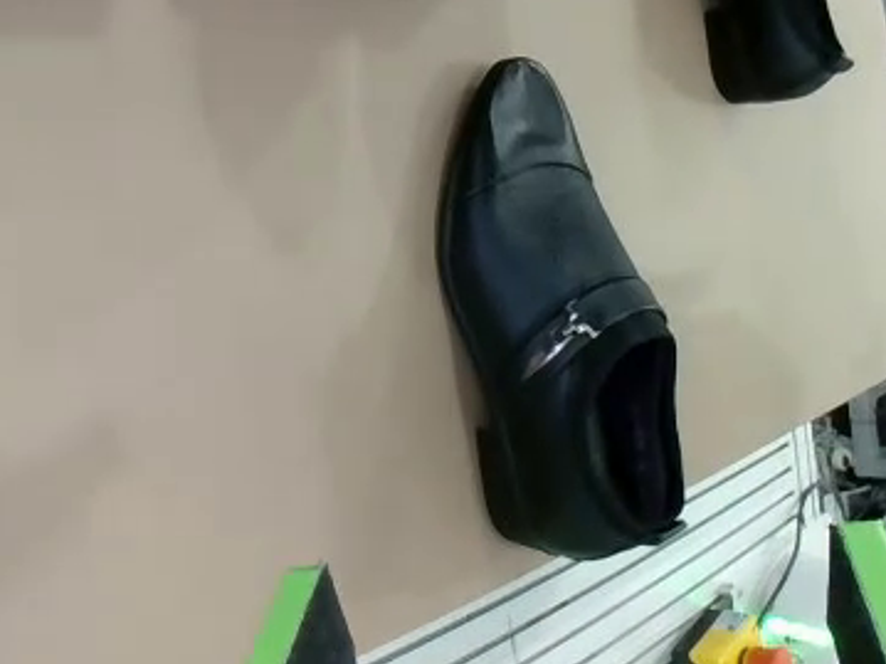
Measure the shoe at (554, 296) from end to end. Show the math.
Physical size: about 26.8 cm
Opposite edges: (506, 60), (607, 553)
Apparent size = sqrt((607 - 506)^2 + (553 - 60)^2) = 503 px
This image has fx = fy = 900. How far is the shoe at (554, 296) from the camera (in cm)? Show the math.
Depth = focal length * physical size / apparent size = 900 * 26.8 / 503 = 48.0 cm
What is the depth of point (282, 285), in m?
0.398
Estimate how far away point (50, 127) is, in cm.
31.3
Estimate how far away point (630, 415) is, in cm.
46.6
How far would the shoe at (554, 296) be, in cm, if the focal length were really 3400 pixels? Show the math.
Depth = focal length * physical size / apparent size = 3400 * 26.8 / 503 = 181.2 cm
